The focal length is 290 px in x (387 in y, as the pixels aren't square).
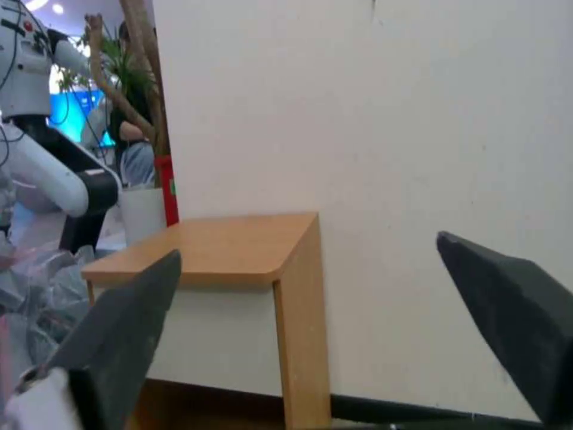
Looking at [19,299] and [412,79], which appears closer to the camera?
[412,79]

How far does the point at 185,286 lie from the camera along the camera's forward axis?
49.2 centimetres

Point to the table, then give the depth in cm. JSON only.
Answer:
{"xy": [226, 244], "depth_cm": 60.0}

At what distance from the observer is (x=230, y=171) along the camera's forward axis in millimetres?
818

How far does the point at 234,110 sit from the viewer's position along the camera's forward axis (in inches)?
30.94

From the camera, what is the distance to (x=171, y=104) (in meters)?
0.83

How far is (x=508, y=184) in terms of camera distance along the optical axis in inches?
25.33

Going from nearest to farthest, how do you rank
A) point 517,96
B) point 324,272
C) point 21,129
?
point 517,96 < point 324,272 < point 21,129

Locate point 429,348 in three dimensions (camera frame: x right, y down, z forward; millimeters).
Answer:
(374, 261, 756)

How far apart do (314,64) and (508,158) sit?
0.47 meters

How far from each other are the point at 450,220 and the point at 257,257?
0.48m

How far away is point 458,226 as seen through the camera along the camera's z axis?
0.68 meters

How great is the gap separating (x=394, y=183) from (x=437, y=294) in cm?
24.0

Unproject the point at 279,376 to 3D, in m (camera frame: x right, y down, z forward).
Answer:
(-0.012, 0.204, 0.491)

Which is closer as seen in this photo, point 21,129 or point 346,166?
point 346,166

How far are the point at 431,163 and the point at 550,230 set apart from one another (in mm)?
274

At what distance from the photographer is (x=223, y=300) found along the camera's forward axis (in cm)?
48.3

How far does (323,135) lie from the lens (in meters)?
0.73
